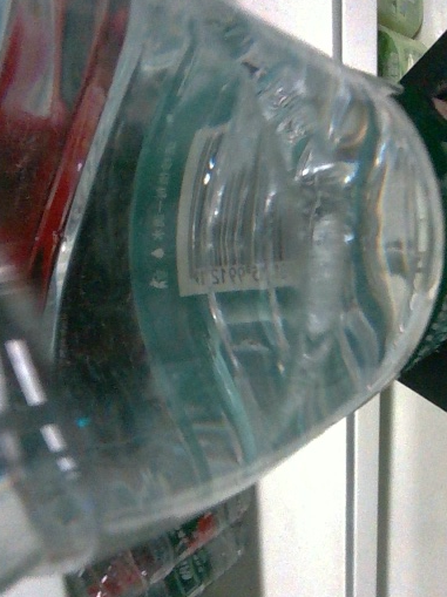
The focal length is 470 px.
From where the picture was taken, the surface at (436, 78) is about 0.066 m away.
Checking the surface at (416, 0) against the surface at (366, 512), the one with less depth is the surface at (366, 512).
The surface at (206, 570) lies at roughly 0.479 m from the camera.
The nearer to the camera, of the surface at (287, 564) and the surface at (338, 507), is the surface at (338, 507).
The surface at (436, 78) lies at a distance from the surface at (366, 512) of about 0.421 m.
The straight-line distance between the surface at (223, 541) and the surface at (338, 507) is 0.151 m.
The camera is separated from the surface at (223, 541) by 0.500 m.
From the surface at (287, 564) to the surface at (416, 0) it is 0.624 m.
